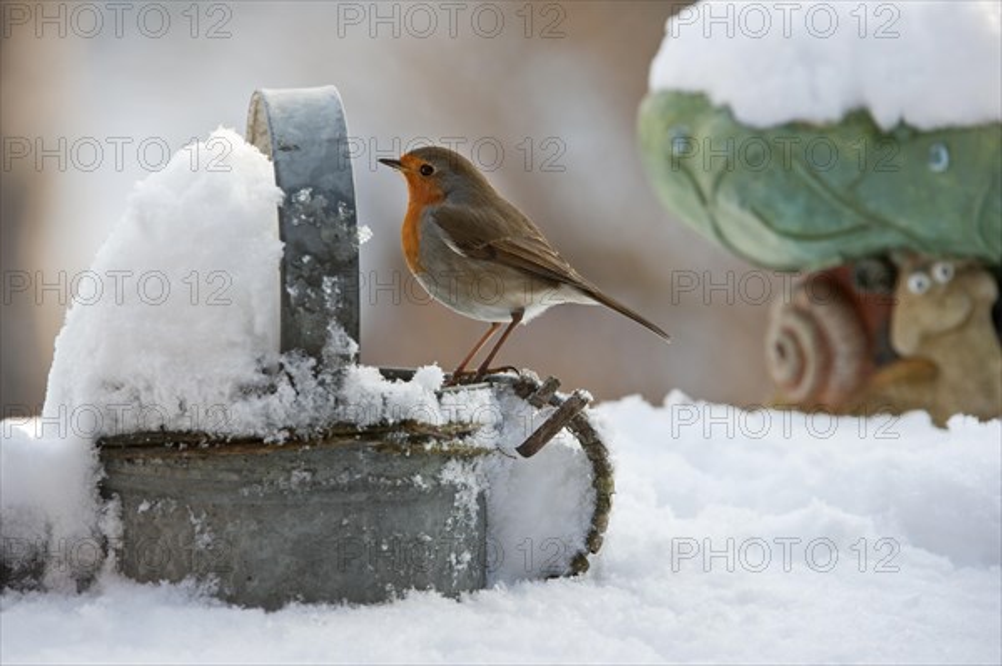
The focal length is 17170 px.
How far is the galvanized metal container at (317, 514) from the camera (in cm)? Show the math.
Edge pixels: (121, 524), (486, 509)
True size ≈ 14.1 cm
Size in pixels = √((486 - 121)² + (524 - 509)²) = 365 px
Depth = focal length · true size / size in pixels = 17170 · 14.1 / 365 = 663.3 cm
